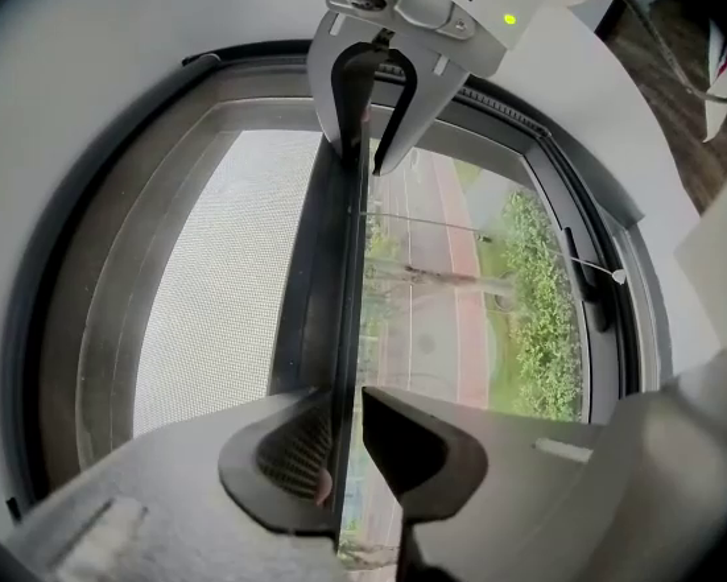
depth at the spot at pixel 321,114 = 122 mm
depth at the spot at pixel 330,170 = 134 mm
depth at the spot at pixel 331,236 = 123 mm
depth at the spot at pixel 337,255 = 121 mm
depth at the spot at pixel 347,190 = 135 mm
depth at the spot at pixel 312,256 = 115 mm
lens-to-spot at pixel 319,178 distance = 129 mm
the spot at pixel 330,170 / the spot at pixel 321,114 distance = 50 mm
